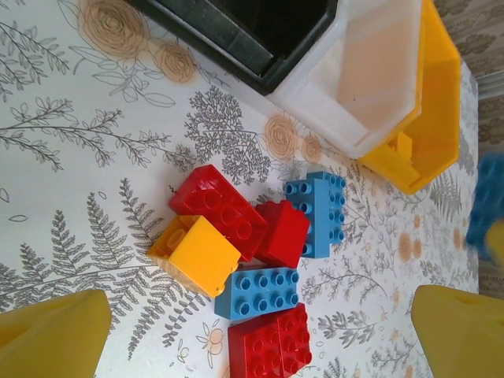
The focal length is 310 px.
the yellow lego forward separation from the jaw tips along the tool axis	7 centimeters
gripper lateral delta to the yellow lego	left: 4 centimeters
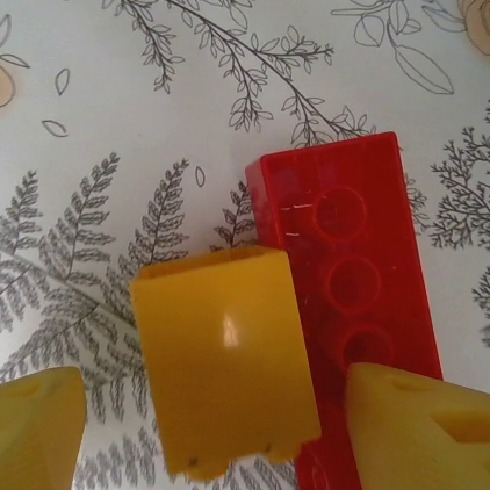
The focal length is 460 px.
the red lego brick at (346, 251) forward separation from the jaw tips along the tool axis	2 centimeters
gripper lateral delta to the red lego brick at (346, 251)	right: 3 centimeters
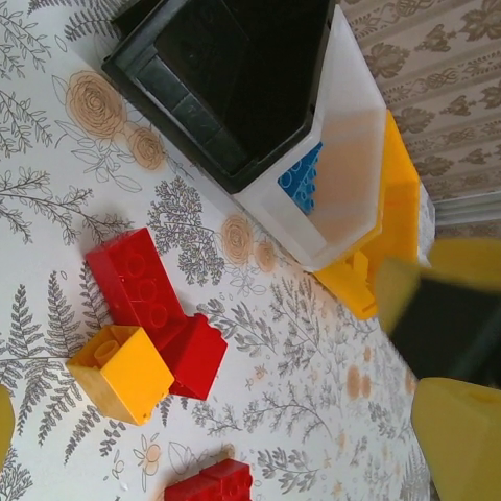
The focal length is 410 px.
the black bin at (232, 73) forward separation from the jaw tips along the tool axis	30 centimeters
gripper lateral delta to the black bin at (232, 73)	right: 2 centimeters
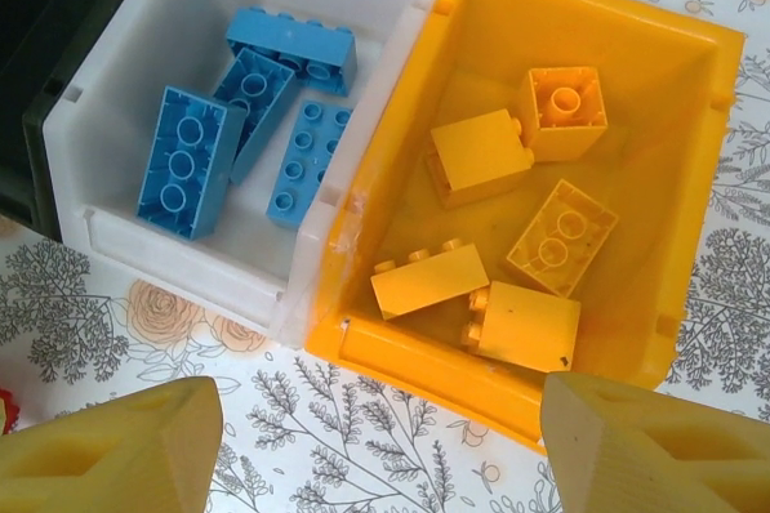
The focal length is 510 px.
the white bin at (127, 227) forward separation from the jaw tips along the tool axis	12 centimeters
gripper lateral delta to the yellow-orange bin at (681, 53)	right: 12 centimeters
